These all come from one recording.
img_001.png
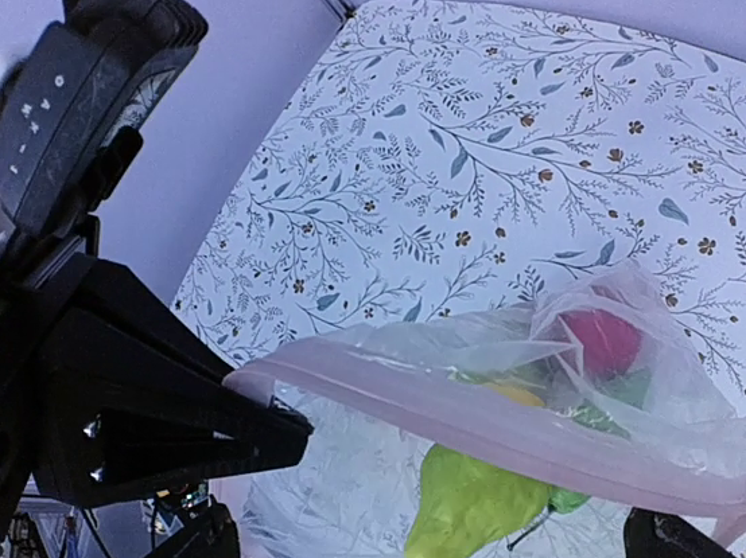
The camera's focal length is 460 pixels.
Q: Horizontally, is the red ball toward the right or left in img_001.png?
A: Right
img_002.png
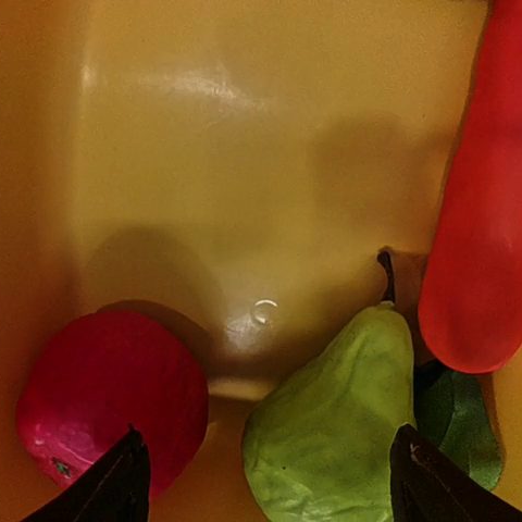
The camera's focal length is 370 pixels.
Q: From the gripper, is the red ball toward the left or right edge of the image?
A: Left
